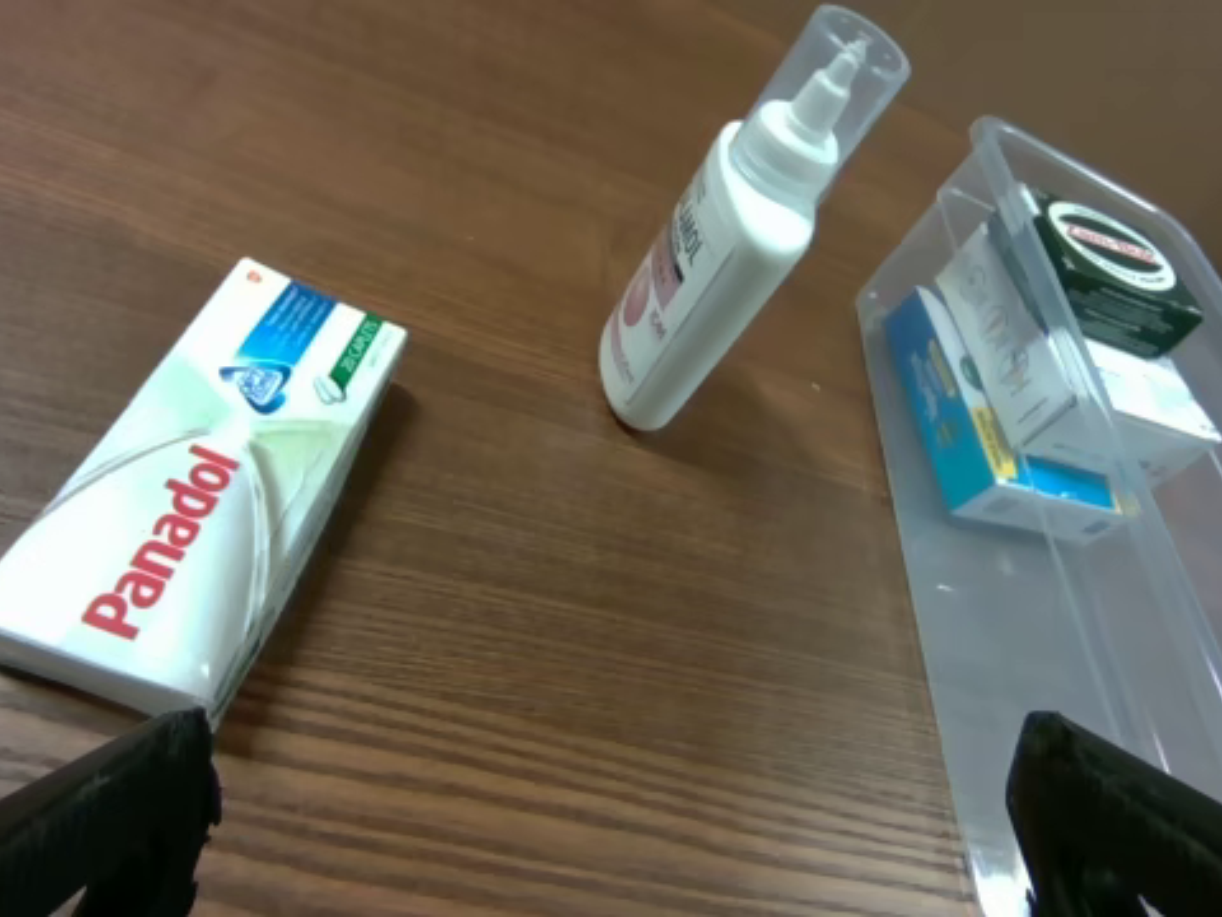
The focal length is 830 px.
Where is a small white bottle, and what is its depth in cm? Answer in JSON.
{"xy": [737, 233], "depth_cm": 23.2}
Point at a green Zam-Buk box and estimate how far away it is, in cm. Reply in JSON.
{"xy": [1134, 304], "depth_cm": 31.4}
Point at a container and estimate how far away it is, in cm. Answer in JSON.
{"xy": [1106, 635], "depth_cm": 22.7}
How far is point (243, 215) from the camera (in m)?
0.278
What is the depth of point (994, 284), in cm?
31.2
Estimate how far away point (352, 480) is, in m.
0.240
